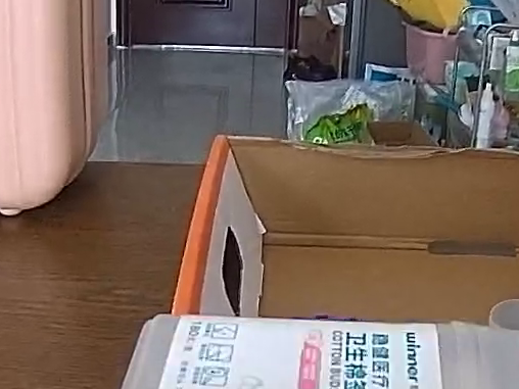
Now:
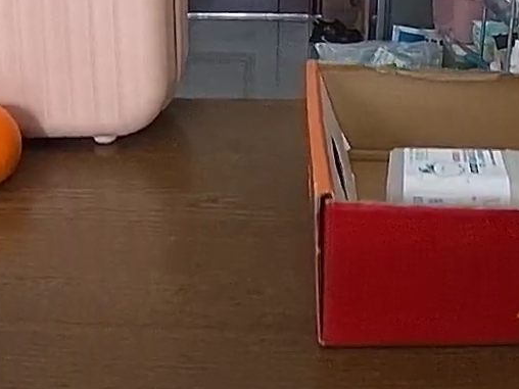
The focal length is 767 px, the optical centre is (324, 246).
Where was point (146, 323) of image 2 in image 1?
out of view
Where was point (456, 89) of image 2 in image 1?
[384, 167]
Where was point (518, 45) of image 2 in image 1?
[489, 88]
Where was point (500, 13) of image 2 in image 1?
[472, 55]
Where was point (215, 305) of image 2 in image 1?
out of view
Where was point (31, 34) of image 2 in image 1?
out of view
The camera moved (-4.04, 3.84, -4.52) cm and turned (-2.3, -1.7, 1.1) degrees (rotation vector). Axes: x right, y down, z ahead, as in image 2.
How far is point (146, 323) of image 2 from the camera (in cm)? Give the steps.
Match in image 1: out of view, so can't triangulate
Estimated depth ≈ 34.3 cm
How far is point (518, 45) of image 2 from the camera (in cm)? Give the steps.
Match in image 1: (489, 88)
Lens distortion: too large to triangulate
Estimated depth ≈ 201.0 cm
